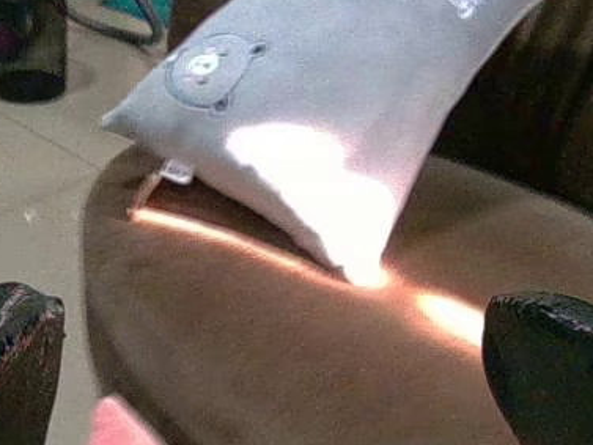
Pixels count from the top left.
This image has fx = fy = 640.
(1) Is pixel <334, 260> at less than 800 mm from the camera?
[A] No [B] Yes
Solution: B
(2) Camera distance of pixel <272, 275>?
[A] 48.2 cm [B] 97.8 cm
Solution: A
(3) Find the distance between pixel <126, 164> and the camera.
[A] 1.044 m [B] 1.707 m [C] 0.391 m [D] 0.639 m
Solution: D
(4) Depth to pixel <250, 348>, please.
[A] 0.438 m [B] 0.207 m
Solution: A
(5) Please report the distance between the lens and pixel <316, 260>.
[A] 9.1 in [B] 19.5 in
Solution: B
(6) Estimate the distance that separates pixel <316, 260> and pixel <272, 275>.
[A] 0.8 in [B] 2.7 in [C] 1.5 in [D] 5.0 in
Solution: C
